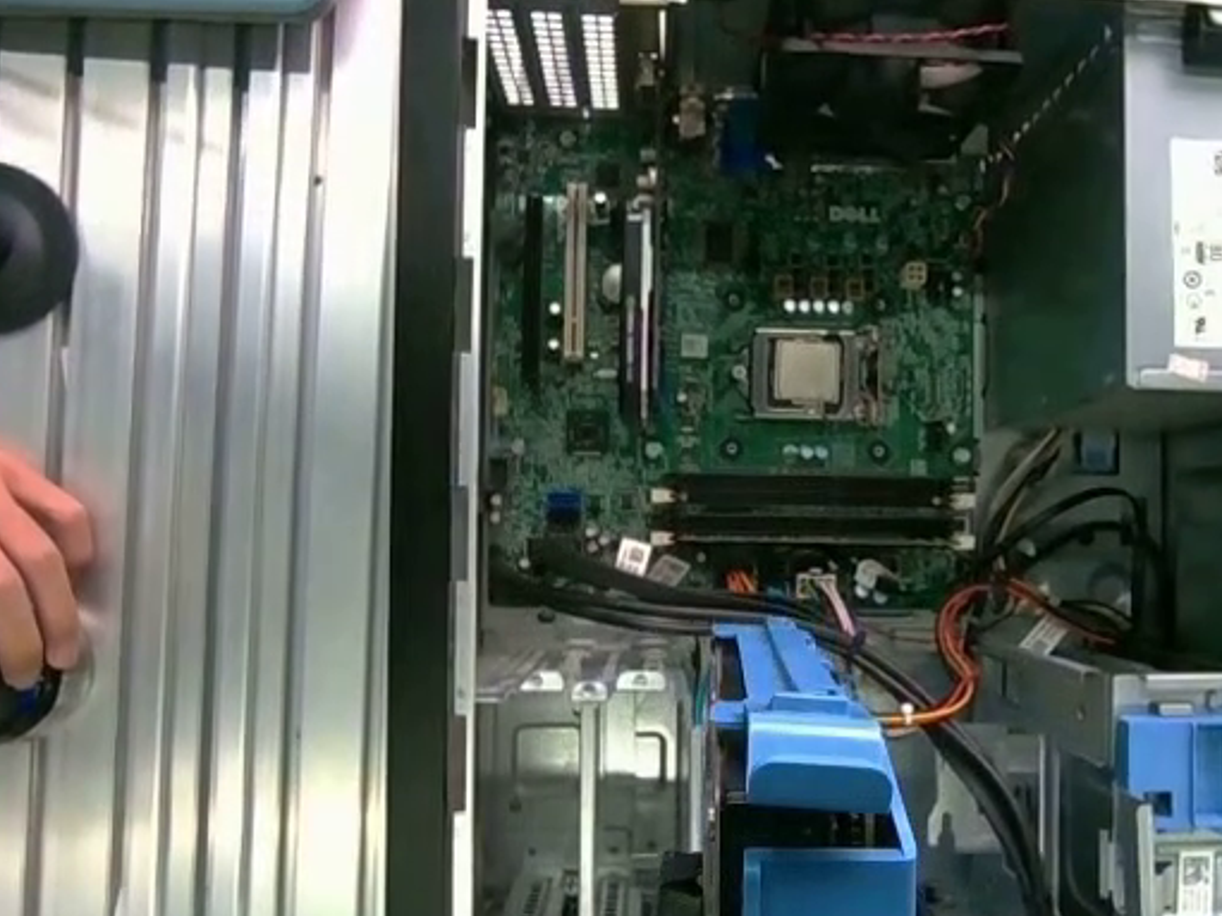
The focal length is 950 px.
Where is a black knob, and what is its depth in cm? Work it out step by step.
Location: (25, 249)
Endpoints: (23, 173), (23, 326)
Apparent size = 326 - 173 = 153 px
True size ~ 7.4 cm
Distance from the camera = focal length * true size / apparent size = 950 * 7.4 / 153 = 45.9 cm
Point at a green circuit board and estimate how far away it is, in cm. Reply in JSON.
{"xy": [816, 273], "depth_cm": 47.8}
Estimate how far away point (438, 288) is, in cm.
30.7
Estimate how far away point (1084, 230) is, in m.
0.381
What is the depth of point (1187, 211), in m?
0.349
